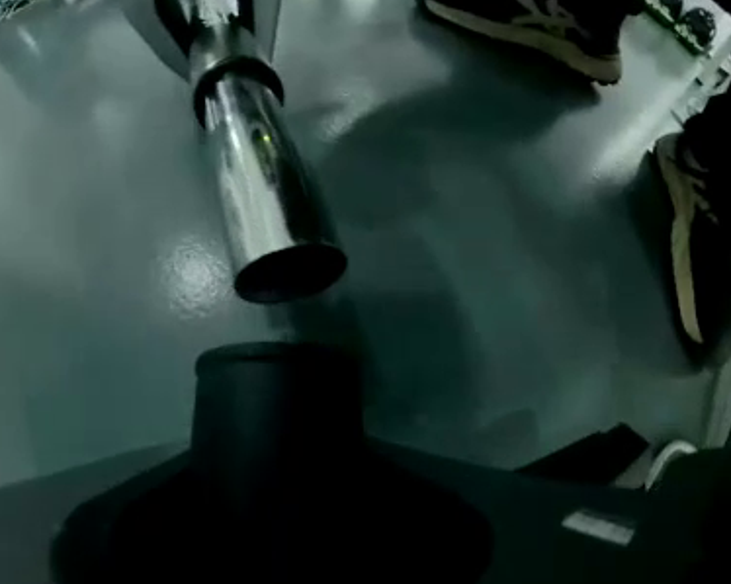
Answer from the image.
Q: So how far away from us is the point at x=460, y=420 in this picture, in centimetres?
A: 16.1 centimetres.
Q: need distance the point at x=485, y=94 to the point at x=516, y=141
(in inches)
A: Close to 2.6 inches.
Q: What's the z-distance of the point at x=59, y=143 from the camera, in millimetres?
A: Looks like 149 millimetres.
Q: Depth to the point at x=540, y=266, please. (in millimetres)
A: The camera is 210 millimetres from the point at x=540, y=266.
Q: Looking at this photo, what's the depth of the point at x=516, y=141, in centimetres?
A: 25.4 centimetres.
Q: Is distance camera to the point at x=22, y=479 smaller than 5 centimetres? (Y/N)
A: N
